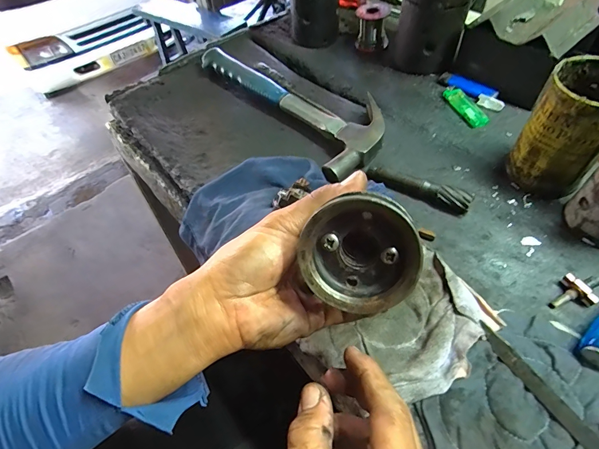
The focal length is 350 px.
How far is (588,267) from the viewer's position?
0.33m

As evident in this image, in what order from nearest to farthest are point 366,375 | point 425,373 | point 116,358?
point 366,375 < point 116,358 < point 425,373

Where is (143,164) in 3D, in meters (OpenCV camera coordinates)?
(-0.229, -0.089, 0.517)

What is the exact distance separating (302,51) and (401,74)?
178mm

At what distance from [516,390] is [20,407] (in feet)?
1.14

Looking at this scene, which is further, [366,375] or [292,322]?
[292,322]

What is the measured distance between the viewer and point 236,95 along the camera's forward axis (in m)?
0.55

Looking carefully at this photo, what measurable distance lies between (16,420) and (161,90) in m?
0.49

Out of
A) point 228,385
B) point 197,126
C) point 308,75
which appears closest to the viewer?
point 228,385

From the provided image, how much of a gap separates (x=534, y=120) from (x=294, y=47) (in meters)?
0.41

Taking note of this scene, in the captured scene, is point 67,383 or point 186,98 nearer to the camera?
point 67,383

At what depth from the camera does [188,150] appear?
48.8 cm

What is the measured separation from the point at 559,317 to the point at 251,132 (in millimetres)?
412

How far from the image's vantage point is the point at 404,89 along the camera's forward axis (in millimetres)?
521

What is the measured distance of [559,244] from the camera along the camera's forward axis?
13.59 inches

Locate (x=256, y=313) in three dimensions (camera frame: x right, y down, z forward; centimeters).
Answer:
(-2.7, 5.7, 22.4)

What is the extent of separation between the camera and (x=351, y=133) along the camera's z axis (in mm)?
438

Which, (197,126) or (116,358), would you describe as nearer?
(116,358)

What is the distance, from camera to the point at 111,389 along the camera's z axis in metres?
0.23

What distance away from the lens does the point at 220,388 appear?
45.9 centimetres

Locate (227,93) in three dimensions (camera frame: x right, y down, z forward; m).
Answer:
(-0.116, -0.210, 0.562)

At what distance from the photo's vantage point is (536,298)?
316mm

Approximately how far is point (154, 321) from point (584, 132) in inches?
15.05
